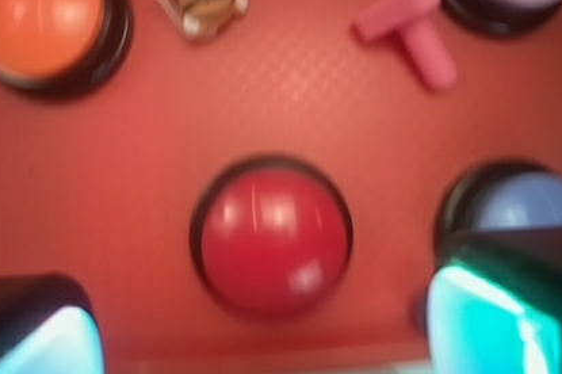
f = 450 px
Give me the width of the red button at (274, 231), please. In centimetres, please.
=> 7.7 centimetres
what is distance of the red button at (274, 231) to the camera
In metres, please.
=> 0.219 metres
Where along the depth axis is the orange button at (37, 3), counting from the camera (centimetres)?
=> 22.0 centimetres
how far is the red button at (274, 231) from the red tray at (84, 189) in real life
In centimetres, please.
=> 11.1 centimetres
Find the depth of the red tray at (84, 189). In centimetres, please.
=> 24.7 centimetres
